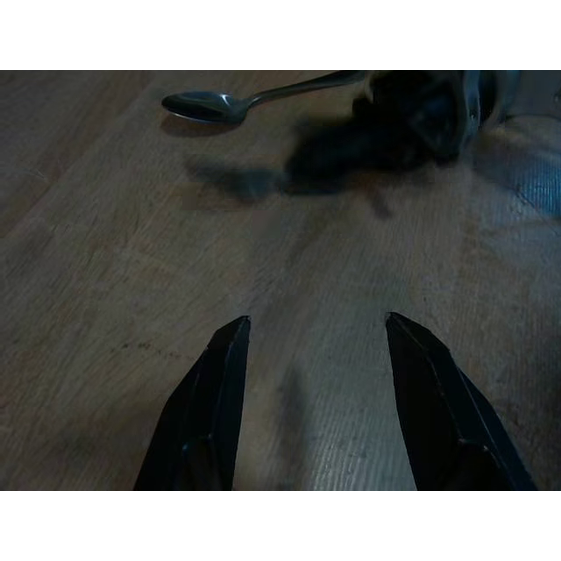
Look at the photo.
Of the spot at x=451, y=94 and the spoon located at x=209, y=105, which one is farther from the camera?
The spoon located at x=209, y=105, I'd say.
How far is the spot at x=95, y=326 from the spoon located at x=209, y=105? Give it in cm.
About 16.6 centimetres, straight-line.
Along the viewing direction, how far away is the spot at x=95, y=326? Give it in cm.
Roughly 19.1 centimetres.
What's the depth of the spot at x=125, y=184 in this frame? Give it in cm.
Looks like 23.8 centimetres.
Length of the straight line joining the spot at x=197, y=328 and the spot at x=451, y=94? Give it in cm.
Straight line: 19.8 centimetres.
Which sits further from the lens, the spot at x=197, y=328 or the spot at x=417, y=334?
That's the spot at x=197, y=328.
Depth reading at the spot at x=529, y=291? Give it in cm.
23.0 centimetres.
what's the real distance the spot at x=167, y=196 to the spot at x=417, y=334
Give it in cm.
Straight line: 19.5 centimetres.
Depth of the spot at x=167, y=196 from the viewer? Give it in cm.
23.6 centimetres or so.
